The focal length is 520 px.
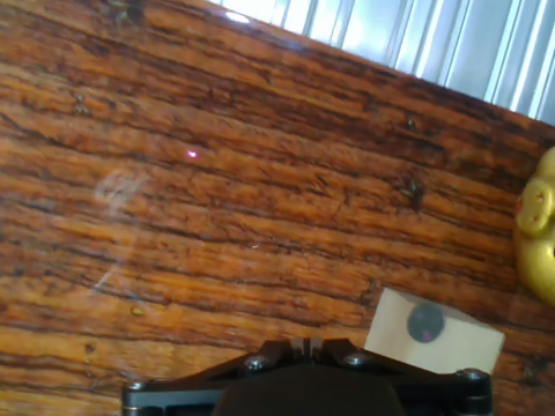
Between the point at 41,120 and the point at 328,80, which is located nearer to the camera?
the point at 41,120

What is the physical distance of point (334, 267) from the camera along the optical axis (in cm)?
35.0

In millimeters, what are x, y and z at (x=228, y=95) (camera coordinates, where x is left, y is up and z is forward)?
(30, 70, 325)

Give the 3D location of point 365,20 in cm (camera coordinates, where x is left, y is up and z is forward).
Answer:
(-5.8, 12.4, 34.1)

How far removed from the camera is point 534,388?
1.298 ft

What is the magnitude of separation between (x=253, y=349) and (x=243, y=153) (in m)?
0.127

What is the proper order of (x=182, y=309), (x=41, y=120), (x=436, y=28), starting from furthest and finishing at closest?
(x=436, y=28)
(x=182, y=309)
(x=41, y=120)

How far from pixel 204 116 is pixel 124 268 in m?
0.103

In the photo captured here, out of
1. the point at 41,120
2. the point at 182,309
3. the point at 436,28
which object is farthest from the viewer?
the point at 436,28

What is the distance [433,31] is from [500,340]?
20.8 cm

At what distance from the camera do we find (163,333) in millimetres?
329

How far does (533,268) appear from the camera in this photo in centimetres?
31.9

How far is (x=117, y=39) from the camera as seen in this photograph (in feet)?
1.014

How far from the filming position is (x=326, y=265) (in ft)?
1.144

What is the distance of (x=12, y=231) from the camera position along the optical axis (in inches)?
12.07

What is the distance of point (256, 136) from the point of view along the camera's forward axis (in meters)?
0.331

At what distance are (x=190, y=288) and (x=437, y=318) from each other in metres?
0.152

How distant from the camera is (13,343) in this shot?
31.2 centimetres

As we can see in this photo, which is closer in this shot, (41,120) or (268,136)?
(41,120)

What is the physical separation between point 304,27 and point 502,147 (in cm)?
16.7

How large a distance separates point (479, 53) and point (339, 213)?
0.152 meters

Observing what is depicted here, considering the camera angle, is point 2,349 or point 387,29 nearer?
point 2,349

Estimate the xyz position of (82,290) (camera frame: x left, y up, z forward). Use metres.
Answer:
(0.113, -0.048, 0.317)
